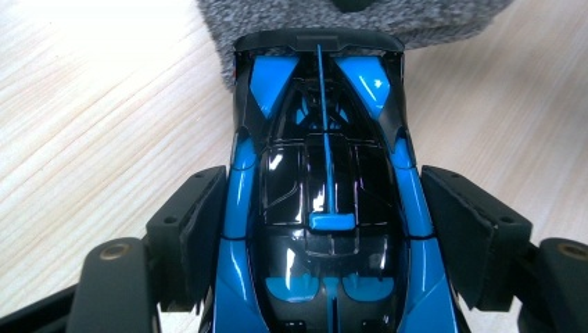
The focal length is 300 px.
depth of the point at (542, 75)
Use m. Digits only.
Answer: 0.219
The point at (97, 103) is less than 0.1 m from camera, true?
Answer: No
What's the z-distance of the point at (60, 140) from the camera? Use m. Digits only.
Answer: 0.186
Camera distance of the point at (14, 128)? Use m. Digits only.
Answer: 0.188
What is the depth value of the point at (208, 217)? Use m. Digits only.
Answer: 0.078
what is distance between the point at (208, 217) and the point at (542, 75)
Use m. Digits only.
Answer: 0.261
Distance from the point at (60, 140) to the point at (14, 128)? Use m. Digits only.
Answer: 0.031
